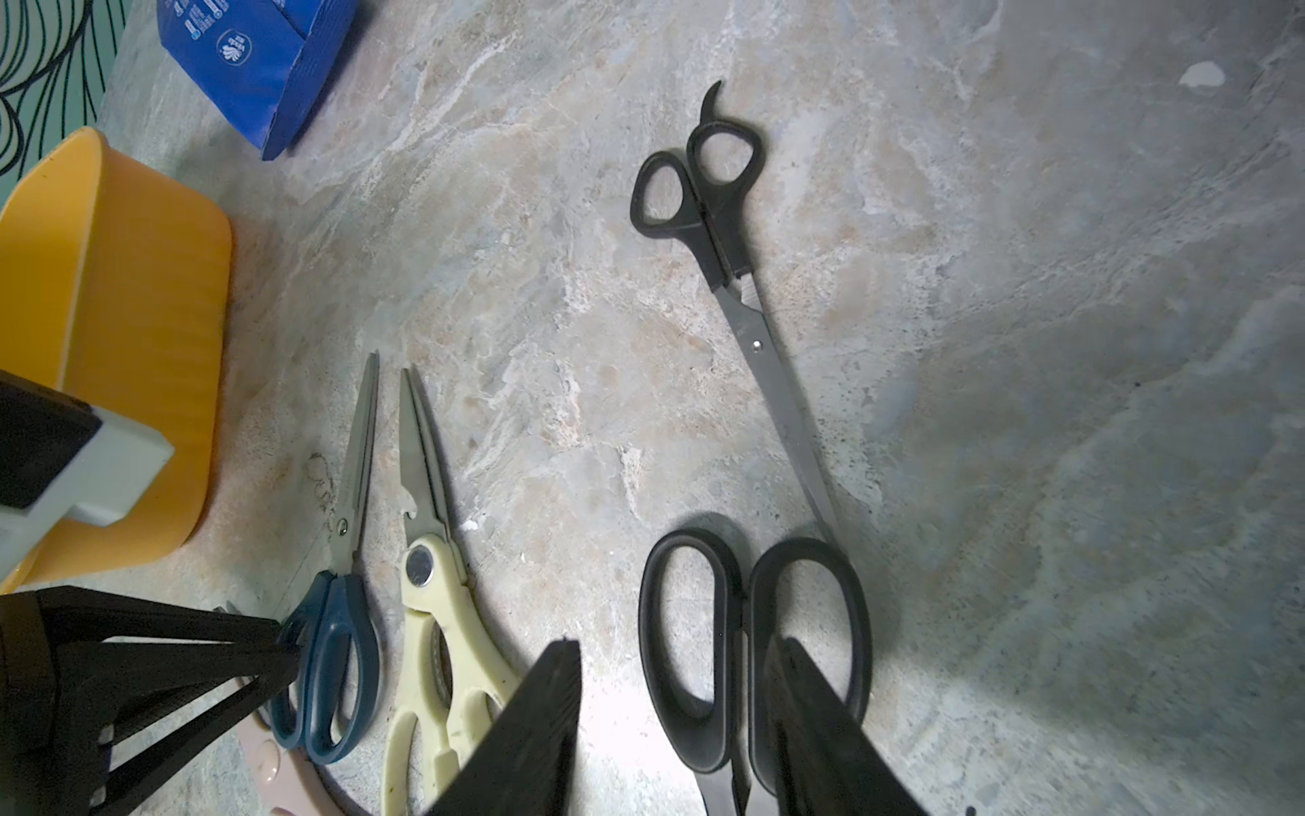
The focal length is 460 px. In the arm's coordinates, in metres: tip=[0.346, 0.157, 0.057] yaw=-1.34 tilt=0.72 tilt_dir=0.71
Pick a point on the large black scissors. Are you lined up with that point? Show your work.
Large black scissors: at (740, 607)
Spot straight below the gripper: (726, 606)
Gap right in the image ~ 0.004 m
Gap up in the image ~ -0.001 m
Image right, in the arm's axes = (cos(yaw), sin(yaw)) = (cos(-1.34), sin(-1.34)) = (0.229, -0.973)
Image up, in the arm's axes = (-sin(yaw), cos(yaw)) = (0.973, 0.229)
Move = gap right * image right + gap up * image up = 0.004 * (0.229, -0.973) + (-0.001) * (0.973, 0.229) = (0.000, -0.004) m
Goal = tip + move = (0.346, 0.157) + (0.000, -0.004) = (0.346, 0.153) m
Distance to move = sqrt(0.000**2 + (-0.004)**2) = 0.004 m
Lined up (within 0.02 m)? 0.004 < 0.02, so yes
